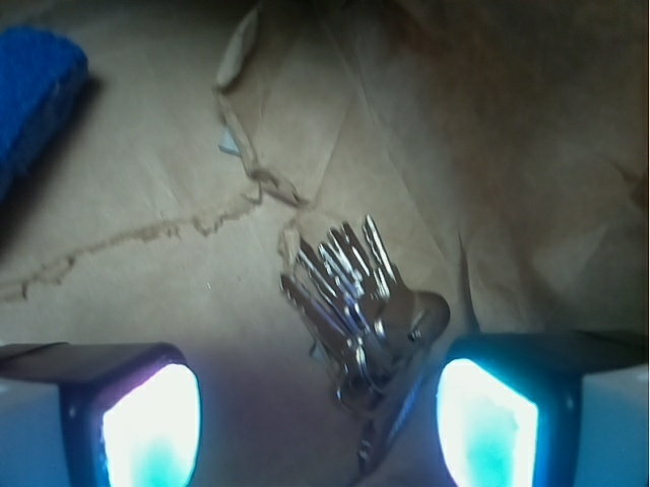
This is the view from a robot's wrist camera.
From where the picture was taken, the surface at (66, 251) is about 9.6 cm away.
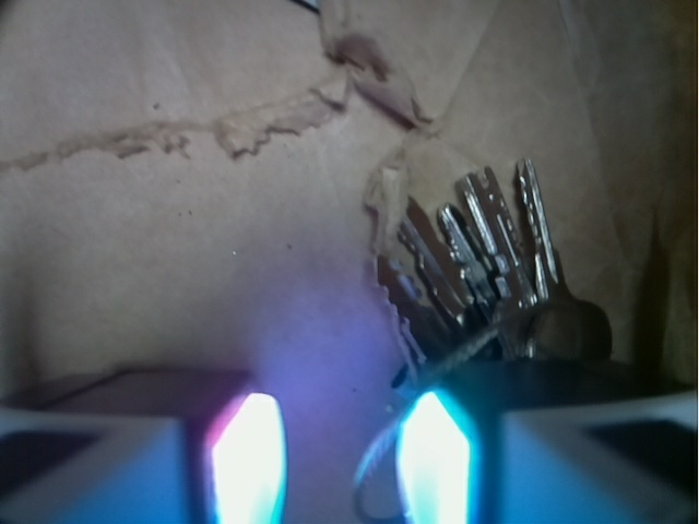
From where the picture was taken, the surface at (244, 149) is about 6.2 cm away.
